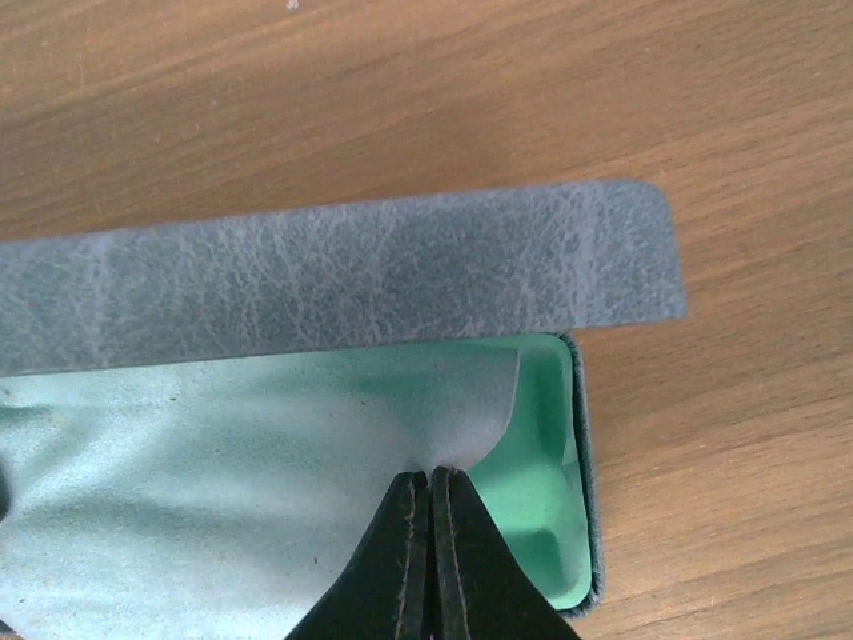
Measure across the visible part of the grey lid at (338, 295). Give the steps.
Real span ~ 1.6 cm
Edges: (331, 205), (343, 347)
Apparent span = sqrt((343 - 331)**2 + (347 - 205)**2) = 143 px
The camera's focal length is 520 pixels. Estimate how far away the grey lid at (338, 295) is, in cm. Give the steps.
Depth = focal length * real span / apparent span = 520 * 1.6 / 143 = 5.8 cm
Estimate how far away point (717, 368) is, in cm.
13.2
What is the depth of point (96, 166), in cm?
15.2
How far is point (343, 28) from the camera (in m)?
0.15
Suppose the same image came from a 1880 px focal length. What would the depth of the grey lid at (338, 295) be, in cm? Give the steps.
Depth = focal length * real span / apparent span = 1880 * 1.6 / 143 = 21.0 cm
